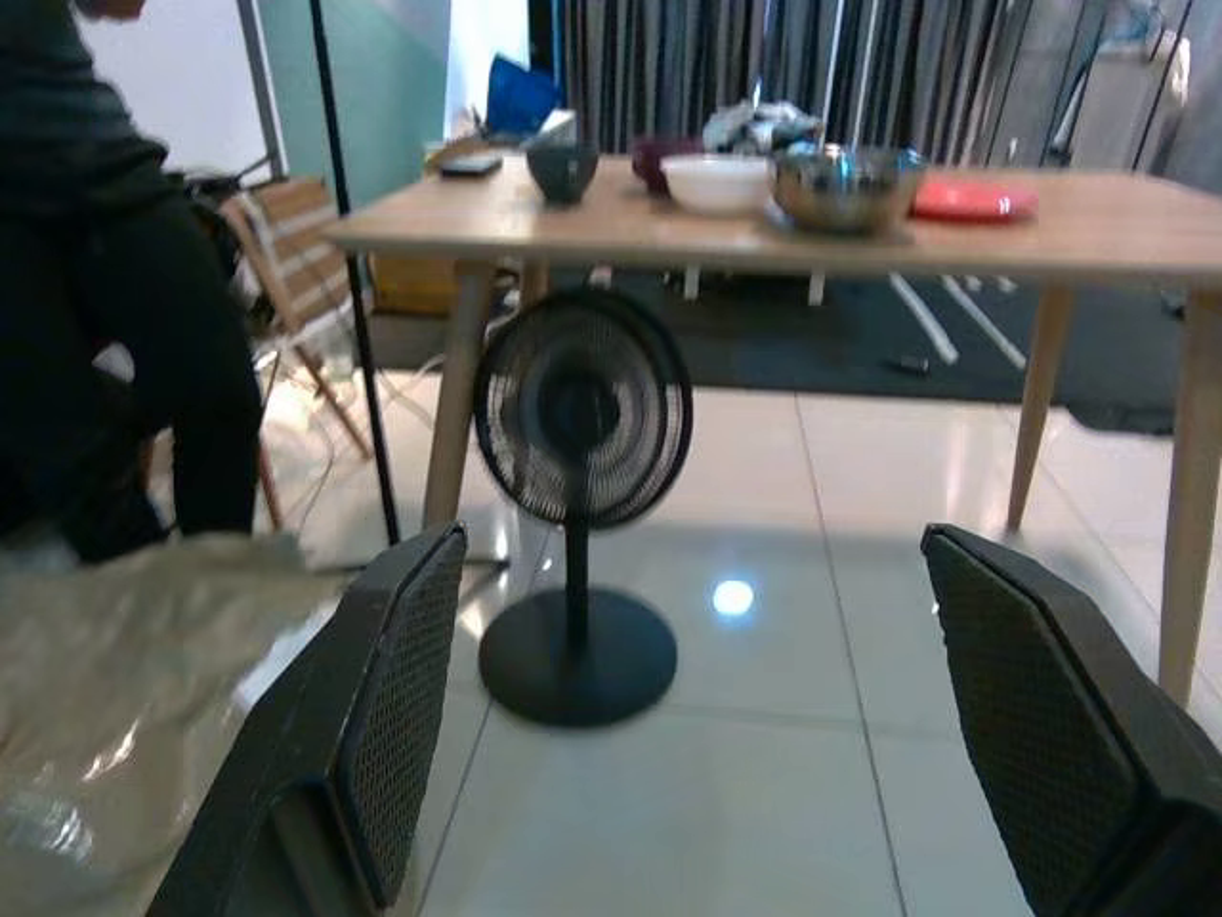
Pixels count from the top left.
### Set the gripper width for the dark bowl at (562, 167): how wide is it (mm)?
Approximately 72 millimeters.

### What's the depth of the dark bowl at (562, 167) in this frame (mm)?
Approximately 887 millimeters.

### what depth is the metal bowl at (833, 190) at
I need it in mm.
Approximately 778 millimeters.

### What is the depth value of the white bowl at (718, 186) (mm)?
Approximately 888 millimeters.

